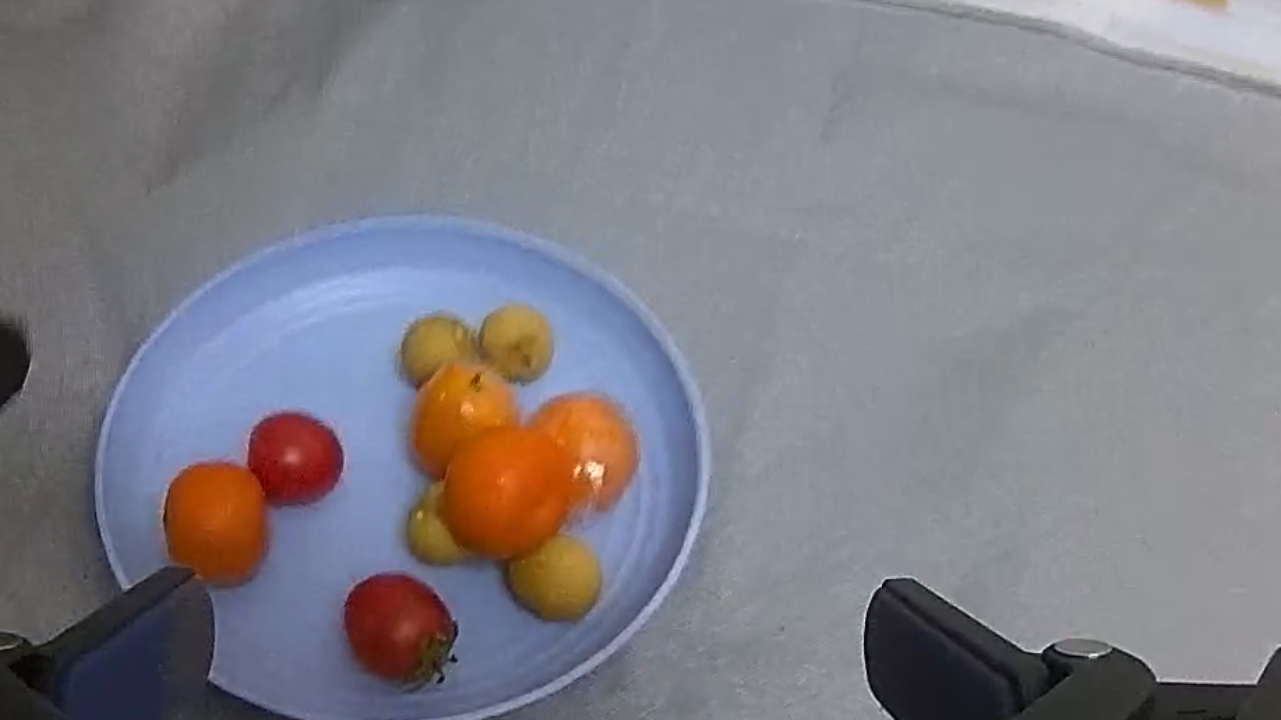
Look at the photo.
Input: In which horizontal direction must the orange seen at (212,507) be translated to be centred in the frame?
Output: right
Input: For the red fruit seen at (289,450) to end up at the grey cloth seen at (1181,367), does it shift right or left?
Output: right
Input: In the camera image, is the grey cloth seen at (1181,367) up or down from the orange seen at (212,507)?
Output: up
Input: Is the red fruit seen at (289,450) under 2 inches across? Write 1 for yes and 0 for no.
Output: 1
